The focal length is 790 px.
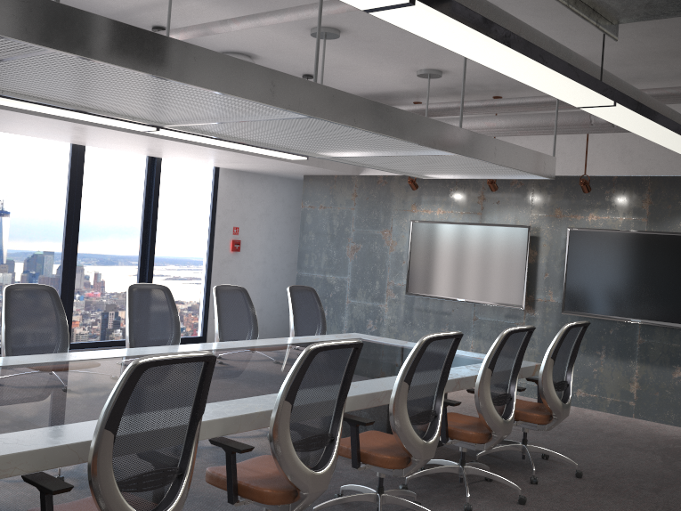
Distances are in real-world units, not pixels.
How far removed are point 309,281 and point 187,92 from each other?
7.36 m

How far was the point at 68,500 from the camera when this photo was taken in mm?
4554

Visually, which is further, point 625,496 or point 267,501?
point 625,496

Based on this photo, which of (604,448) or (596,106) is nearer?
(596,106)

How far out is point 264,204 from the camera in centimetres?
1201

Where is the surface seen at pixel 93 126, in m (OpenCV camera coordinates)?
(-2.37, -1.23, 7.45)

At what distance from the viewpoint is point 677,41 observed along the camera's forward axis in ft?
20.3

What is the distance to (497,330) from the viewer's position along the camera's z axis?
9.42 meters

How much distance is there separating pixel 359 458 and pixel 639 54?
14.1 ft

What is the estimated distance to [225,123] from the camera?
5.02 meters

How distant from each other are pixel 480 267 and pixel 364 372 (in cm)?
442

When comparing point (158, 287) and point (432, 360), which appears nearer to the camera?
point (432, 360)

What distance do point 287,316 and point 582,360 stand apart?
5.17 m

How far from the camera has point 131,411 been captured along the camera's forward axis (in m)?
2.89

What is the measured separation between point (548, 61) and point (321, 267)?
25.1ft

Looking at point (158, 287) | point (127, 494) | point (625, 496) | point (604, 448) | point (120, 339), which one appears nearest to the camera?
point (127, 494)

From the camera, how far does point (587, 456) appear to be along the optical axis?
6.64 meters

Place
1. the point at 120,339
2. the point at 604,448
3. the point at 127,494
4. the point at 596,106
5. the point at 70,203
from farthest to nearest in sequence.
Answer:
the point at 120,339
the point at 70,203
the point at 604,448
the point at 596,106
the point at 127,494

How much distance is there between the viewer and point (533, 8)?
557 cm

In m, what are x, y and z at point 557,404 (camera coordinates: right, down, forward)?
(1.57, 1.08, 5.83)

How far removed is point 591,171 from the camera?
346 inches

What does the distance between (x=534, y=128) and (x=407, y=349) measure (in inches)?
97.3

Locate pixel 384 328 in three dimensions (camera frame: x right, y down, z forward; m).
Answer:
(0.57, 0.95, 10.42)
